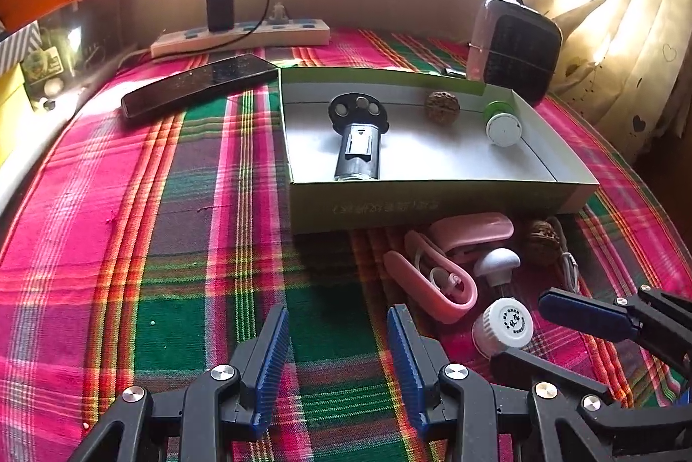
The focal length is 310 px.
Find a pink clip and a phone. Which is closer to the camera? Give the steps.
Pink clip: at (447, 295), depth ~ 13.9 cm
Phone: at (241, 73), depth ~ 27.0 cm
Depths: 13.9 < 27.0
Answer: pink clip
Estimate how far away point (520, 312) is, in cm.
12.6
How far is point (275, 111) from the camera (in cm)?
24.0
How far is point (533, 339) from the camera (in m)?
0.137
